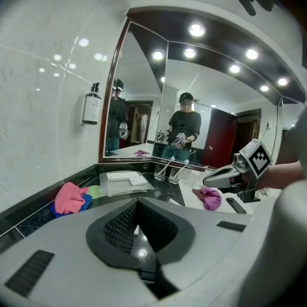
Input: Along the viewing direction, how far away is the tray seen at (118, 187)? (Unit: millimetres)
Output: About 396 mm from the camera.
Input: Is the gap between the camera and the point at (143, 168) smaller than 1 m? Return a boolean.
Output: True
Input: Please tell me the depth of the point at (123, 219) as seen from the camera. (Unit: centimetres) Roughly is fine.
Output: Roughly 7 cm from the viewpoint.
